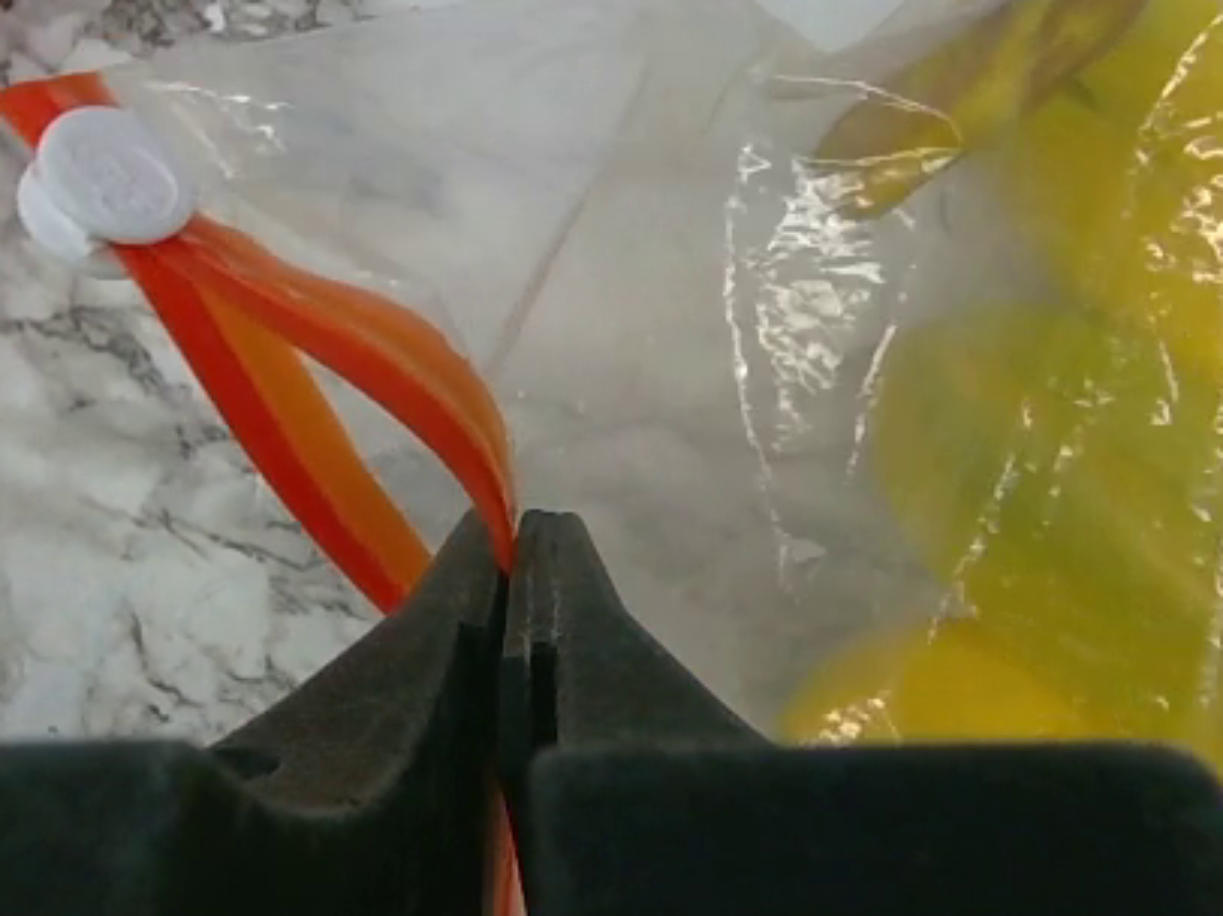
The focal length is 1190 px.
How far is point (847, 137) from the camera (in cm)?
28.2
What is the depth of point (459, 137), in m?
0.31
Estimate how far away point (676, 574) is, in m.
0.28
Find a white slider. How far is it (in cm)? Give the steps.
Location: (106, 191)
Endpoints: (19, 201), (170, 160)
Size in pixels = sqrt((170 - 19)^2 + (201 - 160)^2) = 156 px
True size ≈ 1.6 cm
Distance = focal length * true size / size in pixels = 1190 * 1.6 / 156 = 12.2 cm
